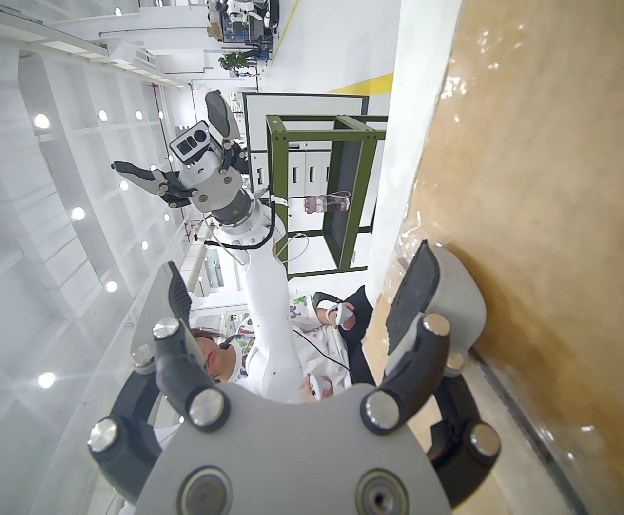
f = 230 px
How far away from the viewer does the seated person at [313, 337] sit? 0.81 m
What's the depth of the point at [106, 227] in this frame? 4.71 m
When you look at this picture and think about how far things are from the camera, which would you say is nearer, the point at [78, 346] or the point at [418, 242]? the point at [418, 242]
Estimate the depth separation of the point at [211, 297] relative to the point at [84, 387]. 2.41 m
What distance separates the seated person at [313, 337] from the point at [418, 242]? 0.77 m
